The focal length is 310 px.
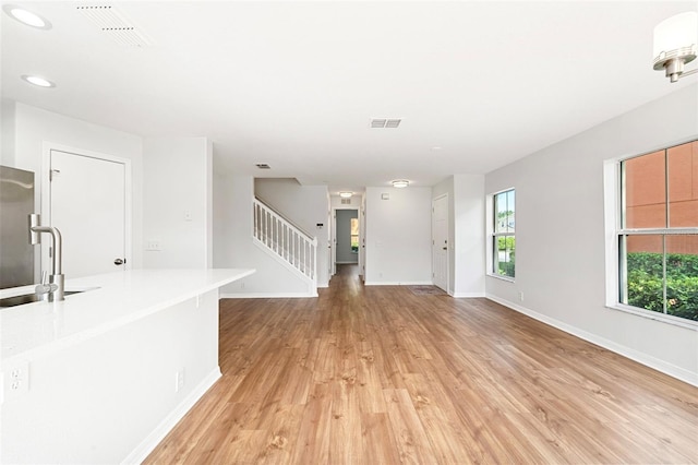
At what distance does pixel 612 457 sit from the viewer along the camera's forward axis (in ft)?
5.65

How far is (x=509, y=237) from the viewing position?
17.7ft

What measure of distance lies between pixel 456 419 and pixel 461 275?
170 inches

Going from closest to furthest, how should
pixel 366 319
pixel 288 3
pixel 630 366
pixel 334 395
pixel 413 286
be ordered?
pixel 288 3 → pixel 334 395 → pixel 630 366 → pixel 366 319 → pixel 413 286

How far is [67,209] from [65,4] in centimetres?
234

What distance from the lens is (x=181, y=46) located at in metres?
1.95

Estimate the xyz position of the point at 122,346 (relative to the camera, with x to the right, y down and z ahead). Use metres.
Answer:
(-1.21, 0.61, 1.65)

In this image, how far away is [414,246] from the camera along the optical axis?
25.4ft

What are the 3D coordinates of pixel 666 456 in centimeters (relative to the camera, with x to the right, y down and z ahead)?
(177, 125, 172)

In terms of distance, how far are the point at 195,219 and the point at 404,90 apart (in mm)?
2855

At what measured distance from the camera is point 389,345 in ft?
11.5

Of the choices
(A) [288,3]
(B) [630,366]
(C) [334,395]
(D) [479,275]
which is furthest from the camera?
(D) [479,275]

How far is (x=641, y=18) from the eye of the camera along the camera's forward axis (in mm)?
1737

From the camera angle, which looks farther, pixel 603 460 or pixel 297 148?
pixel 297 148

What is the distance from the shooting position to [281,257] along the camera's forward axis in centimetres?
635

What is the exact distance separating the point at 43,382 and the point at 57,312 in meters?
0.31

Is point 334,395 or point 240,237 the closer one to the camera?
point 334,395

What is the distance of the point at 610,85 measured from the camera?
251cm

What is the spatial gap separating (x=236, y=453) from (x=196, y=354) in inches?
35.0

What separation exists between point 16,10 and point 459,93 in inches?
114

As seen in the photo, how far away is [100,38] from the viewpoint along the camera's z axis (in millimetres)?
1888

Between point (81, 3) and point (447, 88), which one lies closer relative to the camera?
point (81, 3)

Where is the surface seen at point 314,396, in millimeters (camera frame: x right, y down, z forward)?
(-267, 1274, 2396)
